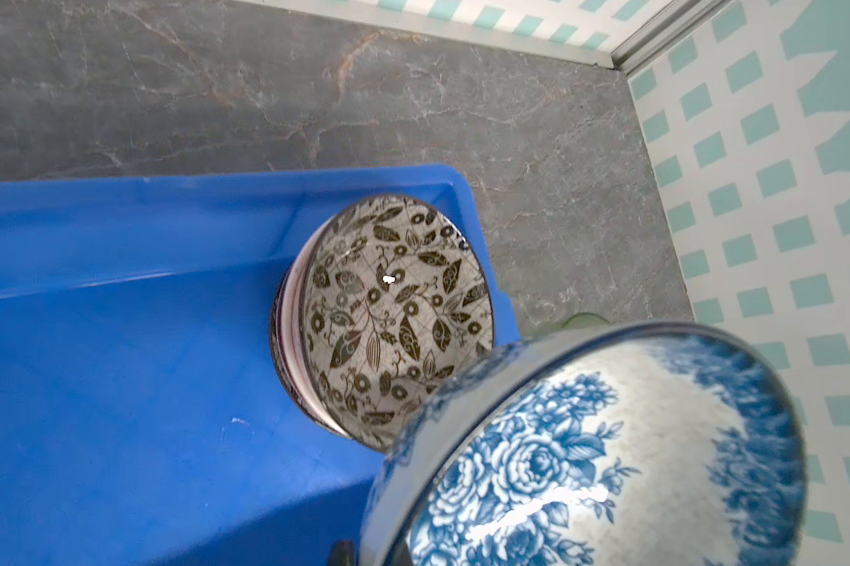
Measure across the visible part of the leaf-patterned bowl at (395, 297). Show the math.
Actual size ≈ 10.8 cm
Opposite edges: (311, 381), (461, 234)
Size in the image = sqrt((461 - 311)^2 + (381 - 234)^2) = 210 px
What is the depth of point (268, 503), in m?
0.27
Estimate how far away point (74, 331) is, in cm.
23.9
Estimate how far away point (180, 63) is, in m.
0.30
